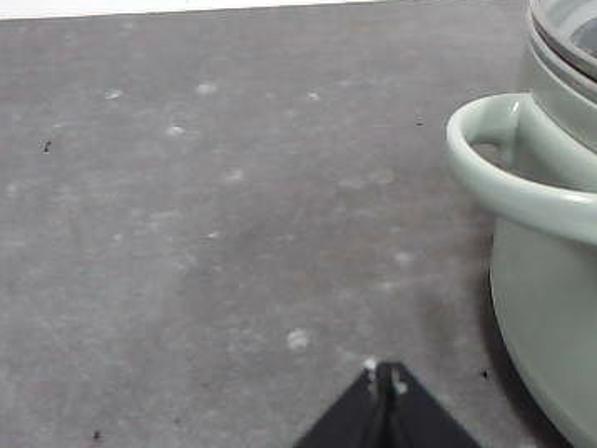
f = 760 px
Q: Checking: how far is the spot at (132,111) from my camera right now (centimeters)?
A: Around 54.2 cm.
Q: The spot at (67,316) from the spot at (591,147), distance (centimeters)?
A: Approximately 25.0 cm.
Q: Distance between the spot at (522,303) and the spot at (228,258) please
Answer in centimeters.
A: Looks like 18.5 cm.
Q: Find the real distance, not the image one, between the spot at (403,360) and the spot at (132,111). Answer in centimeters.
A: I get 31.3 cm.
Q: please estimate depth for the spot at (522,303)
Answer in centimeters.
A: It's 22.4 cm away.
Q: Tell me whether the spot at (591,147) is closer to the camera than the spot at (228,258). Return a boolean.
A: true
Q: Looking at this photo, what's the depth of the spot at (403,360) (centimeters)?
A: It's roughly 30.5 cm from the lens.
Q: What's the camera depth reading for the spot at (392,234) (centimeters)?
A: It's 38.5 cm away.
